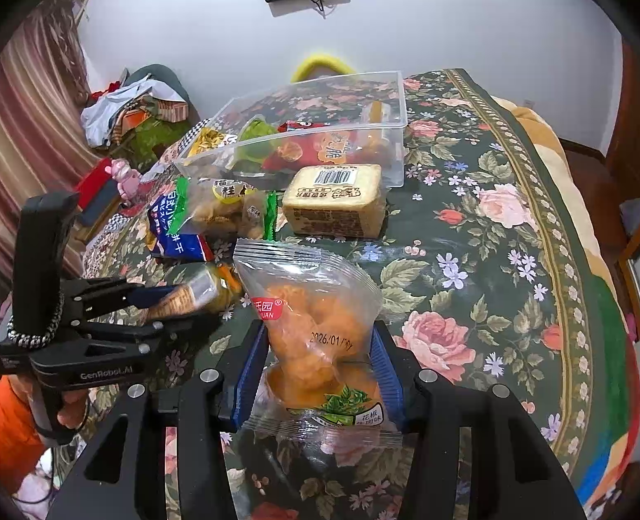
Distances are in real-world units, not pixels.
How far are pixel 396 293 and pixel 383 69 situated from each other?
142.4 centimetres

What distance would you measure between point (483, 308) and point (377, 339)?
0.091 metres

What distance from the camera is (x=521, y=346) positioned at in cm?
11.3

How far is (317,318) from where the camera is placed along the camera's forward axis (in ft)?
0.316

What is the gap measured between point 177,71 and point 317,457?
191.2 centimetres

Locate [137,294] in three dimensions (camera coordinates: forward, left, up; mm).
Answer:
(169, 149, -27)

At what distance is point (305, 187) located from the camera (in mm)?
196

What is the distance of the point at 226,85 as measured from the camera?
123.8 cm

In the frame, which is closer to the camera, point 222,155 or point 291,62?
point 222,155

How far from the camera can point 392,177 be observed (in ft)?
0.725

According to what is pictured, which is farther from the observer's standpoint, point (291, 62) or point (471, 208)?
point (291, 62)

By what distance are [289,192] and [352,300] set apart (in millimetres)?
120

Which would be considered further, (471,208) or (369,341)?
(471,208)

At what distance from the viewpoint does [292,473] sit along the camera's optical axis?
0.097m

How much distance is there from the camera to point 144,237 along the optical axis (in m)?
0.328

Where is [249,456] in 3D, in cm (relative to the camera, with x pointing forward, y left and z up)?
(10.7, 3.9, -10.9)

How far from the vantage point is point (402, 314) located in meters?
0.153

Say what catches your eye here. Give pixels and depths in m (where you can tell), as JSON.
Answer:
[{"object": "red snack bag", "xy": [324, 147], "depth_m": 0.206}, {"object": "clear plastic storage box", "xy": [400, 129]}, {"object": "floral tablecloth", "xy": [509, 256], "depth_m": 0.150}, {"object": "green jelly cup", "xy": [258, 139], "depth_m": 0.211}]
